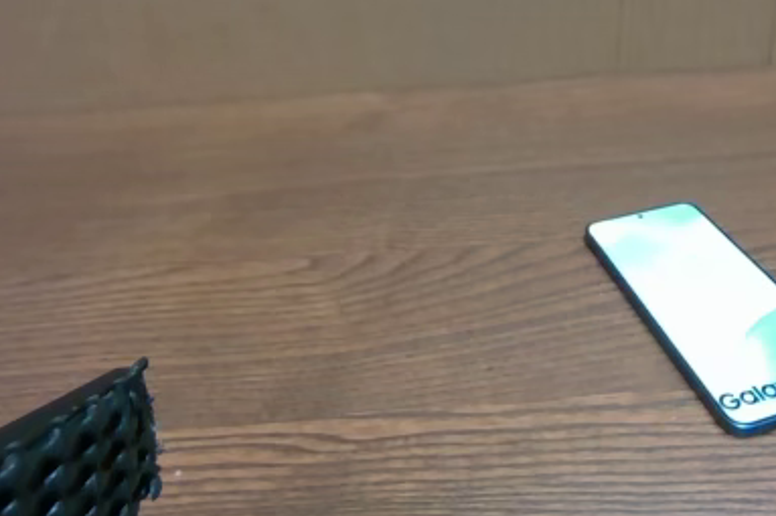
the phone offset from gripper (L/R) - 135mm right
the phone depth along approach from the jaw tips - 169mm
